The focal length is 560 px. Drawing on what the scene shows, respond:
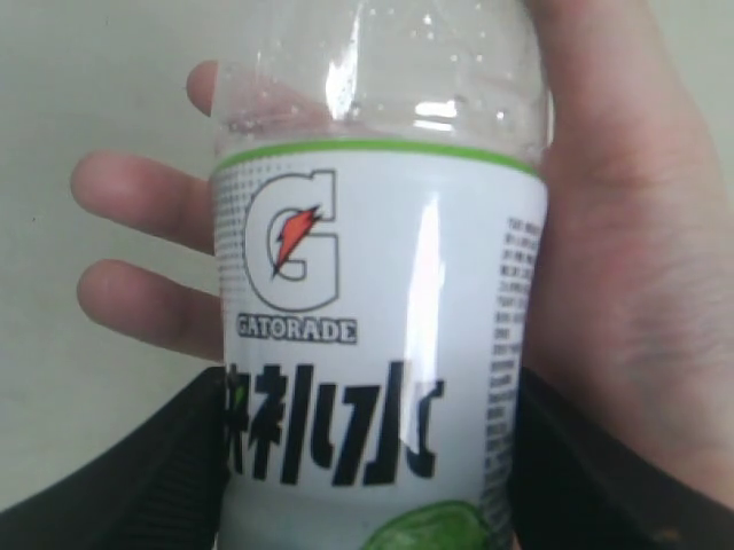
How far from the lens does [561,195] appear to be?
0.112 meters

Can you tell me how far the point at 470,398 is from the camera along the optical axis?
0.090 m

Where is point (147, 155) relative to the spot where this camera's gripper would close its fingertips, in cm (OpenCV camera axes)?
(-11.9, -8.6, 18.6)

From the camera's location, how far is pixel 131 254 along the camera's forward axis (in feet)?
0.994

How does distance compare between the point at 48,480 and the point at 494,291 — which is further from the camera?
the point at 48,480

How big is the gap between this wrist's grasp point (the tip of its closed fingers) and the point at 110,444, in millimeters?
230

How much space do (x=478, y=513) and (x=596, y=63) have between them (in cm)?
8.1

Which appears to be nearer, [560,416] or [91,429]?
[560,416]

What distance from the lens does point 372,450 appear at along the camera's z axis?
8.5cm

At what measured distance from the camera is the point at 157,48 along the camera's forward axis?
31.1cm

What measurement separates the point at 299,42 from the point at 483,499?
8.0 centimetres

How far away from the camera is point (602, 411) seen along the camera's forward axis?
10.5 centimetres

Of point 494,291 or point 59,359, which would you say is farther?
point 59,359

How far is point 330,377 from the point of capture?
0.281 ft

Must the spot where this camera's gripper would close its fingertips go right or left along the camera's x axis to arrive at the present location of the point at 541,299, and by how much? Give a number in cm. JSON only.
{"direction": "right", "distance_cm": 3.5}

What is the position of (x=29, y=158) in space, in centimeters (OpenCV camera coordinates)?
(-19.3, -5.4, 32.8)

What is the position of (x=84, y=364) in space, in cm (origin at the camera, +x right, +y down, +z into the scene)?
(-15.0, 6.0, 30.5)

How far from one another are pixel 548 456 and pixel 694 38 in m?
0.217

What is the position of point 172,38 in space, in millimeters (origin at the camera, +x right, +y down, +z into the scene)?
(-104, -116, 309)

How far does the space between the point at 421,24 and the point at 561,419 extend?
68 mm

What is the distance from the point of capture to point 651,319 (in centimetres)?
9.8

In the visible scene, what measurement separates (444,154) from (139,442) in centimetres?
6.3

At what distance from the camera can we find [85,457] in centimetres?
29.9

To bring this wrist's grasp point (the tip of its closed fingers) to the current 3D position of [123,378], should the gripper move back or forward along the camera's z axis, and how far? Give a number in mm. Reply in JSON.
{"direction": "forward", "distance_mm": 177}

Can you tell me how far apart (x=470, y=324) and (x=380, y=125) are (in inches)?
1.34
